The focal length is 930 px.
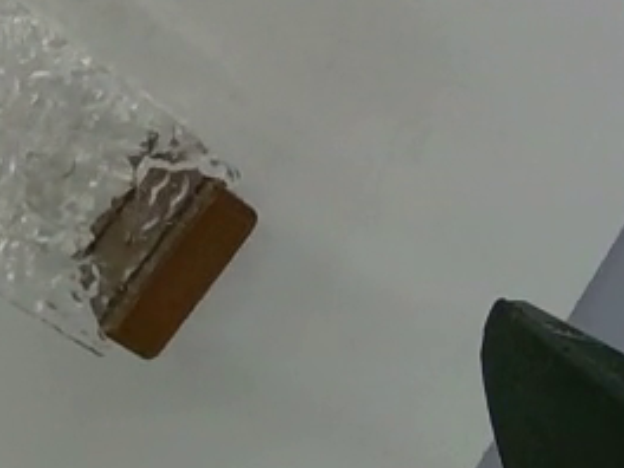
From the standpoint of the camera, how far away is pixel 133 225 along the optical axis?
29.5 centimetres

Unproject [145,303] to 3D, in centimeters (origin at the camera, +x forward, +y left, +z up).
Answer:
(28.5, 5.2, -2.1)

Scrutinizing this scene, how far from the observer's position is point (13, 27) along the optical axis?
1.045 ft

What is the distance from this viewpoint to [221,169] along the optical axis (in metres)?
0.360

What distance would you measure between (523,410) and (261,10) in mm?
248

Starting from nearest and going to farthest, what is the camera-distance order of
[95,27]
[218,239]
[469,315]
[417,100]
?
[218,239] → [95,27] → [417,100] → [469,315]

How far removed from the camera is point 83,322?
1.181 ft

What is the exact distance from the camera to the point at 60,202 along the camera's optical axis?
13.50 inches

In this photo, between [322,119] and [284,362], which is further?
[284,362]

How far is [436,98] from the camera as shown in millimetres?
390

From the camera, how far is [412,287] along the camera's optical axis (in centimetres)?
41.2

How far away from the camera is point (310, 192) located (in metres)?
0.381

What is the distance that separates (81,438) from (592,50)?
0.271 metres

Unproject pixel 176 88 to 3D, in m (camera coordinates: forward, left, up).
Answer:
(0.347, 0.051, 0.055)

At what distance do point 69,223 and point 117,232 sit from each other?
0.052 metres

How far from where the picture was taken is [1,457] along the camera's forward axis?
0.363 m

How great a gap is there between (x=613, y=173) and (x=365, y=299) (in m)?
0.130

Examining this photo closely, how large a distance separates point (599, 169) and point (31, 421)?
0.885ft

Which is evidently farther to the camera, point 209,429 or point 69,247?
point 209,429

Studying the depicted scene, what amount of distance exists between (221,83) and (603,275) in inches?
8.68

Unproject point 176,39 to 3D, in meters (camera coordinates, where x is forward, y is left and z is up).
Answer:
(0.342, 0.051, 0.073)

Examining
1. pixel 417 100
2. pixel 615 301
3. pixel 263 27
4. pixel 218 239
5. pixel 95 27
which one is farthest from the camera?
pixel 615 301

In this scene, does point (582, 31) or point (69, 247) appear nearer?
point (69, 247)
